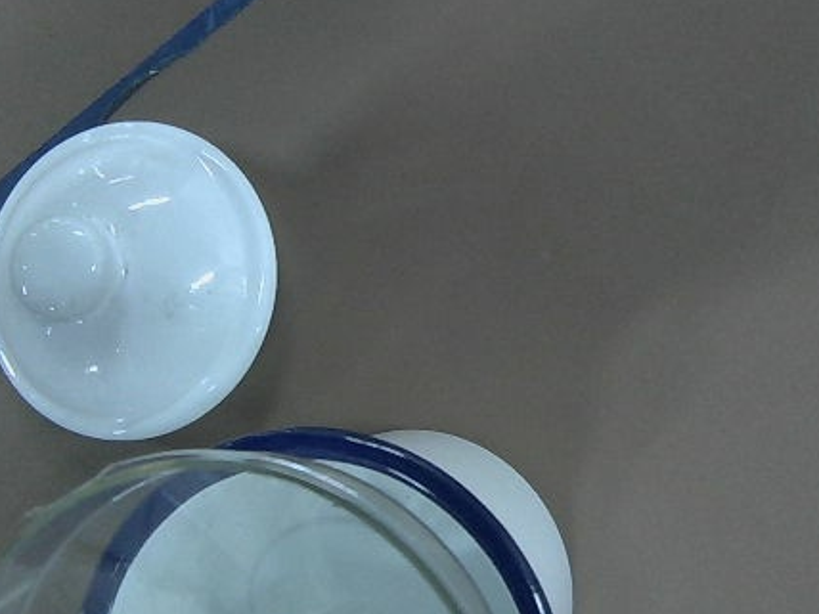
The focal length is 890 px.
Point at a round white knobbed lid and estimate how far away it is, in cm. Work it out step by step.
Position in the image: (129, 274)
Endpoints: (130, 123), (130, 437)
Size in pixels = 437 - 123 = 314 px
Real size ≈ 10.3 cm
Depth = focal length · real size / size in pixels = 890 · 10.3 / 314 = 29.2 cm
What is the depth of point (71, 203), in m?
0.289
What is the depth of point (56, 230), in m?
0.266
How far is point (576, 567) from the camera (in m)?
0.271
